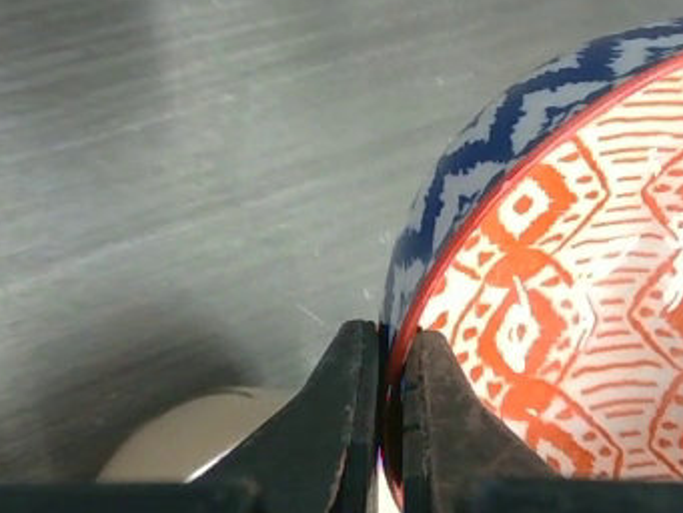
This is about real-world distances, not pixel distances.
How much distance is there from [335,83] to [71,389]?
13.1cm

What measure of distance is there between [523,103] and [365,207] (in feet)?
0.659

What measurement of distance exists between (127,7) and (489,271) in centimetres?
14.4

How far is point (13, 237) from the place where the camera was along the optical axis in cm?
25.0

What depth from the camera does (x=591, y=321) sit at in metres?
0.168

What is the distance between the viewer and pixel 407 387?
0.111m

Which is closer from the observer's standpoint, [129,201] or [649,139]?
[649,139]

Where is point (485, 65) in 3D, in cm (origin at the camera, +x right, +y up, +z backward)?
(5.6, 7.4, -33.0)

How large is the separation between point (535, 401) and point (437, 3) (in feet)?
0.602

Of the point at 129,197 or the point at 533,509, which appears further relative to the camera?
the point at 129,197

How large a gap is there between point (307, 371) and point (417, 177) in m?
0.085

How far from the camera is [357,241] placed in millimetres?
324

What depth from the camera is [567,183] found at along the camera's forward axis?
154 millimetres

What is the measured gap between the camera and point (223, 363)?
30.8 cm

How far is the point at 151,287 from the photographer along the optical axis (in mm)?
281

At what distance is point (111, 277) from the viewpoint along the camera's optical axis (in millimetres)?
272

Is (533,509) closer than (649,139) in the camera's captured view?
Yes

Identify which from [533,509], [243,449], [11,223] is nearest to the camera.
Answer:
[533,509]

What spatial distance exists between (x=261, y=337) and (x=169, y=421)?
0.058 m

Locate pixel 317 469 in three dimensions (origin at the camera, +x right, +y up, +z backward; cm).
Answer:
(-0.2, -2.0, -8.2)

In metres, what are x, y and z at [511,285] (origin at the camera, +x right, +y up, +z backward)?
(0.032, -0.005, -0.159)

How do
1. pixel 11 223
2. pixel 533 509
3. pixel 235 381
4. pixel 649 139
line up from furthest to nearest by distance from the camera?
pixel 235 381
pixel 11 223
pixel 649 139
pixel 533 509

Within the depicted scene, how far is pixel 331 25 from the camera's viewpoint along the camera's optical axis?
0.935 feet
